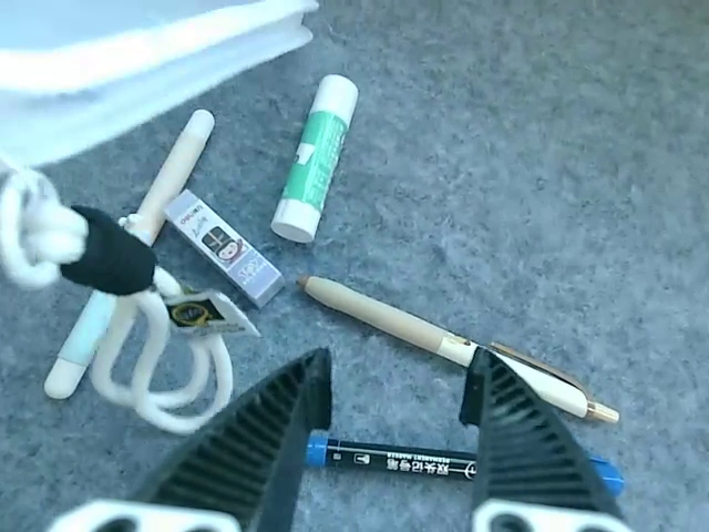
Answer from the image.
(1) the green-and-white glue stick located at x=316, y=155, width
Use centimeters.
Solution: The real width of the green-and-white glue stick located at x=316, y=155 is roughly 2.0 cm.
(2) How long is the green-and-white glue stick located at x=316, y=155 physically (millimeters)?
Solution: Physically, the green-and-white glue stick located at x=316, y=155 is about 85 mm in length.
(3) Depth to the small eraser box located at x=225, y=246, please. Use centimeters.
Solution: From the lens, the small eraser box located at x=225, y=246 is about 21.5 cm away.
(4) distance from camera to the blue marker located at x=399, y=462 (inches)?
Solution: The blue marker located at x=399, y=462 sits 7.6 in from the camera.
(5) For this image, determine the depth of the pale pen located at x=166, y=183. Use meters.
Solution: The z-distance from the camera to the pale pen located at x=166, y=183 is 0.229 m.
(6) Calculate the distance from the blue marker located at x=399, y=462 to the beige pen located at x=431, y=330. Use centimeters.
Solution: The blue marker located at x=399, y=462 and the beige pen located at x=431, y=330 are 5.4 cm apart.
